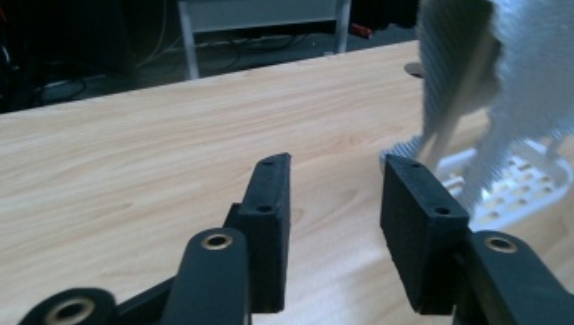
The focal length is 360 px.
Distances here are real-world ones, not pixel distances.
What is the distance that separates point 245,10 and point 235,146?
141.1 centimetres

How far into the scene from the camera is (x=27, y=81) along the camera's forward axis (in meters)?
1.494

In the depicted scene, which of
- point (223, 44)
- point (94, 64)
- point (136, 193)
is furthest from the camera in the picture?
point (223, 44)

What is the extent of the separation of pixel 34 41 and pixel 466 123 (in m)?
1.848

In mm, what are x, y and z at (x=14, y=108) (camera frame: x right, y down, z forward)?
(-978, -195, 1339)

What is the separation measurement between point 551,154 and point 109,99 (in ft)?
1.417

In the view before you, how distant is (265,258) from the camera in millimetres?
76

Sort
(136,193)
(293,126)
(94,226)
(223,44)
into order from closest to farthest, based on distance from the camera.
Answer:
(94,226), (136,193), (293,126), (223,44)

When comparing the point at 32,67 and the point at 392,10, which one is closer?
the point at 32,67

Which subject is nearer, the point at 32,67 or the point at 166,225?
the point at 166,225

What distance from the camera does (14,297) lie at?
22.7 cm

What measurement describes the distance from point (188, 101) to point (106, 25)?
1.200m

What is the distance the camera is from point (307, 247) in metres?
0.256

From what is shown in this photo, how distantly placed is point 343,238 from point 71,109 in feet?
1.017

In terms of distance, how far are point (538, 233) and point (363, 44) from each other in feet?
6.699

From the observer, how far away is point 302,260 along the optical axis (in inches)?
9.74

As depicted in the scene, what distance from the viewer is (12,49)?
1533 millimetres

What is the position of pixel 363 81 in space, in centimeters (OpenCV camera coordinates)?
(9.5, -10.0, 44.6)

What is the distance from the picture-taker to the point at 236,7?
5.153ft

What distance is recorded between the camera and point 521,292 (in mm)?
55

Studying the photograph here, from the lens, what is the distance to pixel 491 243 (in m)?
0.066

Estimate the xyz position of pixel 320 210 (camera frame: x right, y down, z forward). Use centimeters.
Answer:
(2.6, 3.7, 28.3)

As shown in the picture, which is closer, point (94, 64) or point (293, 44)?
point (94, 64)
